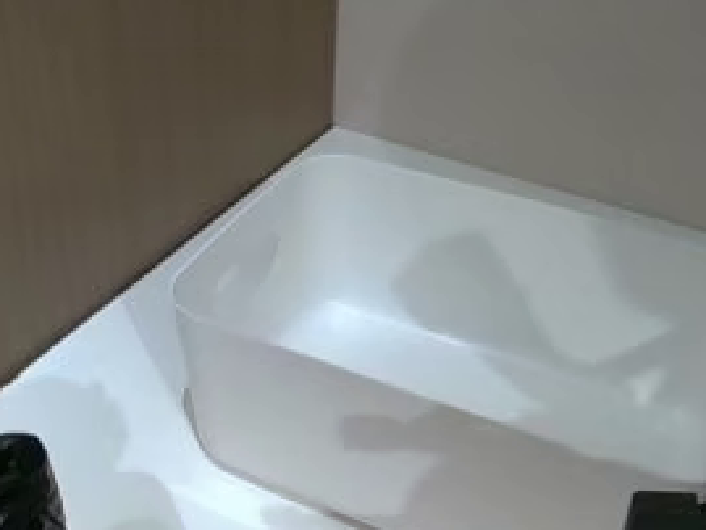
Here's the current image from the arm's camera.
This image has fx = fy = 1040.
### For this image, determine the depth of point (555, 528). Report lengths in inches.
Looks like 19.9 in.

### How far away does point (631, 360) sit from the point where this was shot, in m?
Depth: 0.679 m.

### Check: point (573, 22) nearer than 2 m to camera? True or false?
True

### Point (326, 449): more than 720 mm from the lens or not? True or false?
False

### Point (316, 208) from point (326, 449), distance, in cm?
Straight line: 20.3 cm.

